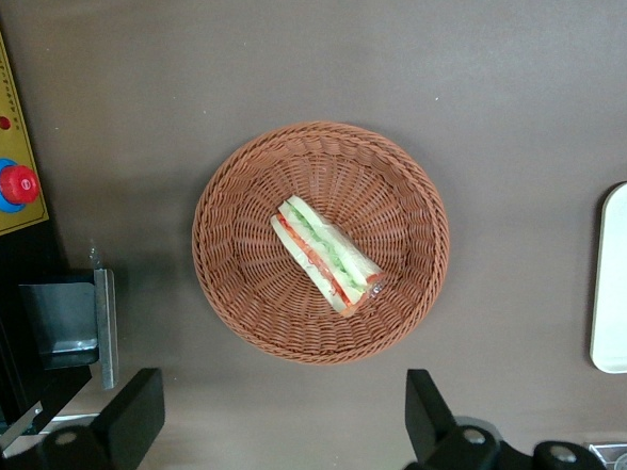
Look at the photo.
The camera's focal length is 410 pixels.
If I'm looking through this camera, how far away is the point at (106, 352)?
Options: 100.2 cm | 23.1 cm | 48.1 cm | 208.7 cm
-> 48.1 cm
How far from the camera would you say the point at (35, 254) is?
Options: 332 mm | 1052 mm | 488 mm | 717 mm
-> 488 mm
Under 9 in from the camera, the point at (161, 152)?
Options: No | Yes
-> No
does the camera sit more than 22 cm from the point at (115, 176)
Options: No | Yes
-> Yes
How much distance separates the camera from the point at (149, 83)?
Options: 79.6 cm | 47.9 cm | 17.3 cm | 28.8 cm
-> 47.9 cm
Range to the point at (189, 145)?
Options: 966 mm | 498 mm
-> 498 mm
